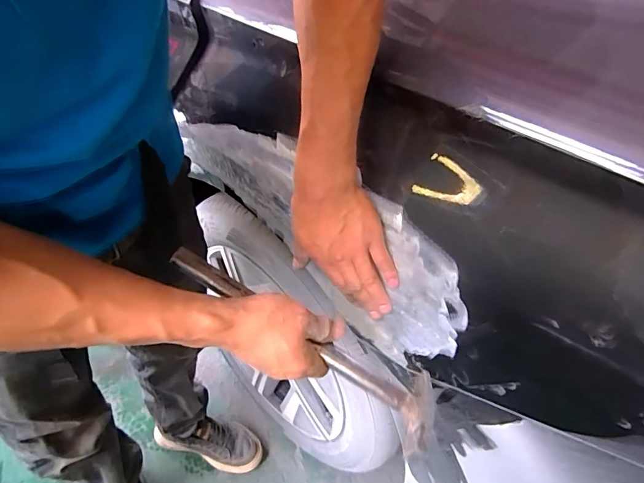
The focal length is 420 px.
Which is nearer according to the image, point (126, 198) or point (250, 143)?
point (126, 198)

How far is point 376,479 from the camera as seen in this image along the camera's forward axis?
1.00m

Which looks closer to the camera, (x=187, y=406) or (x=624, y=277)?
(x=624, y=277)

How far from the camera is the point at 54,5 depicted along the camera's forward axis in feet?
0.65

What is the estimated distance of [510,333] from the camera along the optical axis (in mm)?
403

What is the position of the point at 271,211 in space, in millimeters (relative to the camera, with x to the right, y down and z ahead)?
(-68, -41, 565)

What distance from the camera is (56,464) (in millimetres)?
652

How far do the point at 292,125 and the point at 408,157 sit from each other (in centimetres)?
15.8

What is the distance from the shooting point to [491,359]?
0.43 m

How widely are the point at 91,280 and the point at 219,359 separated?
0.96 metres

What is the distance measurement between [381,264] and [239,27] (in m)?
0.33

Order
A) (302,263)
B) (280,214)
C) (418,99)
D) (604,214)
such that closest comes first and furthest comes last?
1. (604,214)
2. (418,99)
3. (302,263)
4. (280,214)

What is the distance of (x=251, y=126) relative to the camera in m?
0.55

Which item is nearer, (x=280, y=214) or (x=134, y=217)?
(x=134, y=217)

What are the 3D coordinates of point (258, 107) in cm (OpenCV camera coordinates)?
(-8.1, -17.0, 53.2)

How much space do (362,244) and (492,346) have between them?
0.17 m

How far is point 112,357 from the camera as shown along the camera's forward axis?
3.811 feet

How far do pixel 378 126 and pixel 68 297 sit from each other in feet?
1.02

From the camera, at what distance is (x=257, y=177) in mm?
551

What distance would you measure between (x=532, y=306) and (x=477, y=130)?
167 millimetres

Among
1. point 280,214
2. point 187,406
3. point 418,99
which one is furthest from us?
point 187,406

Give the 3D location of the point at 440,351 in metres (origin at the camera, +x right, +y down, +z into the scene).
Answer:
(0.131, 0.122, 0.462)

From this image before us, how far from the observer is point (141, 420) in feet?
3.53
